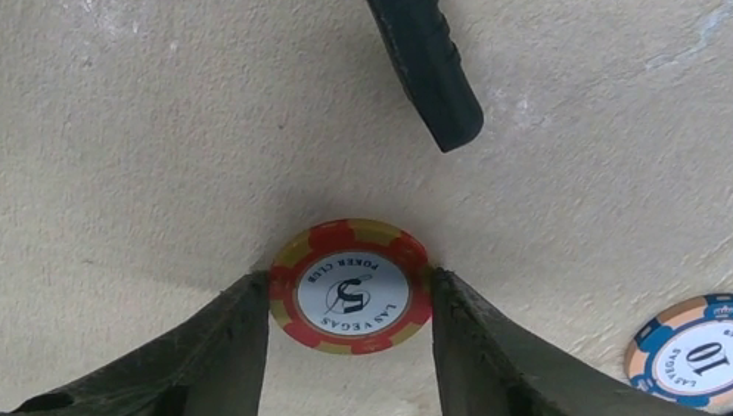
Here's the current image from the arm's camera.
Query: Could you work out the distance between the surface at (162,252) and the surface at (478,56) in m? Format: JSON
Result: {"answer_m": 0.081}
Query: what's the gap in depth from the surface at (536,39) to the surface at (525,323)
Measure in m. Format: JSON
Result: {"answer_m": 0.043}
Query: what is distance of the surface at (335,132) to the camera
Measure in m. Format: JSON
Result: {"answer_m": 0.129}
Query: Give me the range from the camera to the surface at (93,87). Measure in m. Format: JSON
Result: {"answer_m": 0.121}
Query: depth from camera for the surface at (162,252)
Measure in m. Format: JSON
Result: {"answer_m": 0.144}
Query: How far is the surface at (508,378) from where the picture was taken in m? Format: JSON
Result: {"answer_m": 0.084}
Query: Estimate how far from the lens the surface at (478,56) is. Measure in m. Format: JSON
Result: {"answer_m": 0.121}
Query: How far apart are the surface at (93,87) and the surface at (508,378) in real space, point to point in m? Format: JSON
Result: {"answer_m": 0.092}
